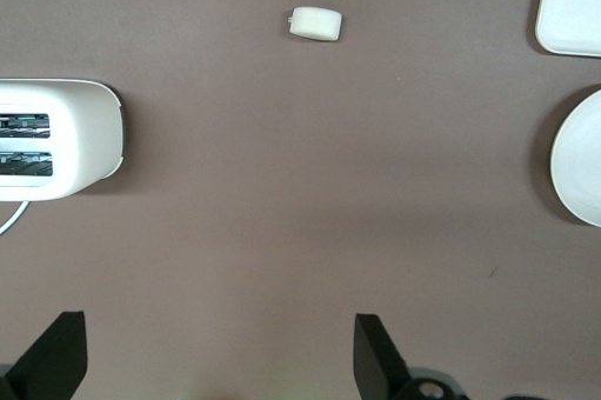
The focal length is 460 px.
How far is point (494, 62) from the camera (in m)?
0.605
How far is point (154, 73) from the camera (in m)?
0.626
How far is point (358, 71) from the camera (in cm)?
61.4
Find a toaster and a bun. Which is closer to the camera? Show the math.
Toaster: at (2, 140), depth ≈ 51.0 cm
Bun: at (315, 24), depth ≈ 57.5 cm
Depths: 51.0 < 57.5
Closer to the camera: toaster
